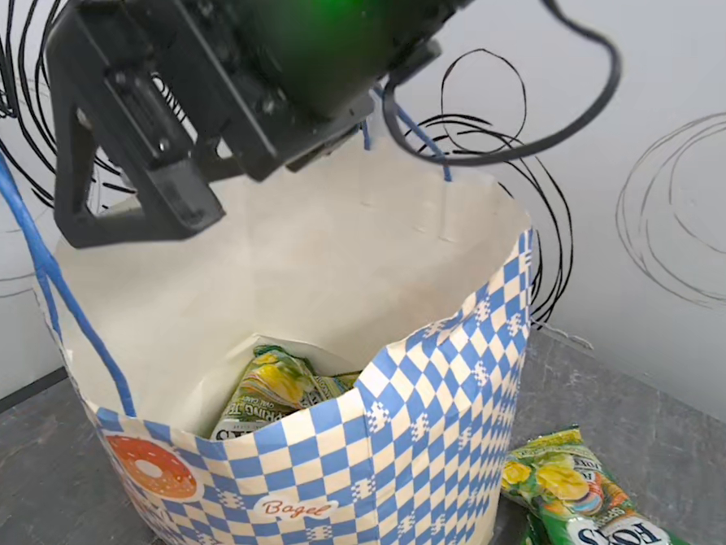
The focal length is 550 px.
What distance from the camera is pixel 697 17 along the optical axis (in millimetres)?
565

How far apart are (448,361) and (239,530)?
0.12m

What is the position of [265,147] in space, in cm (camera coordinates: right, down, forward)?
(-3.1, -3.5, 17.2)

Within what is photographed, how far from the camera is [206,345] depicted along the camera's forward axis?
0.49m

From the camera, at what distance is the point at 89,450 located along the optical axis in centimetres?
48.4

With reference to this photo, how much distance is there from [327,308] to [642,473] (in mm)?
343

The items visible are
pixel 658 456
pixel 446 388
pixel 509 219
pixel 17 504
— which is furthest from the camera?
pixel 658 456

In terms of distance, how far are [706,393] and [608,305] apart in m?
0.14

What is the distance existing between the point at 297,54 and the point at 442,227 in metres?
0.23

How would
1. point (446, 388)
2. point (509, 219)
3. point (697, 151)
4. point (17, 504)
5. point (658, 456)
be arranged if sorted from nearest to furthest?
1. point (446, 388)
2. point (509, 219)
3. point (17, 504)
4. point (658, 456)
5. point (697, 151)

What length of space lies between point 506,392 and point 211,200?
212 millimetres

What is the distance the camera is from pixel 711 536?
0.48m

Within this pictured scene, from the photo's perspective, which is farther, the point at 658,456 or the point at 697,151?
the point at 697,151

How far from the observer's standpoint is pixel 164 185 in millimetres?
168

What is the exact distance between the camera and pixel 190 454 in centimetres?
20.3

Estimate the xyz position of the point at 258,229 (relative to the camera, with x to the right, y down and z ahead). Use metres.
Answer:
(-0.092, -0.032, 0.472)

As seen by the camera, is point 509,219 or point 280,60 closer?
point 280,60

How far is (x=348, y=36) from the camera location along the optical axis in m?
0.18

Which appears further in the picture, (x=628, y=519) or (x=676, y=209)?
(x=676, y=209)

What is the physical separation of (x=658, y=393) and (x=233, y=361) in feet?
1.55

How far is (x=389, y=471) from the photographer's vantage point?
0.779 feet

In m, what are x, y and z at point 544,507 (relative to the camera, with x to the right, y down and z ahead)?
(0.146, 0.180, 0.433)

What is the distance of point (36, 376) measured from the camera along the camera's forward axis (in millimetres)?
579
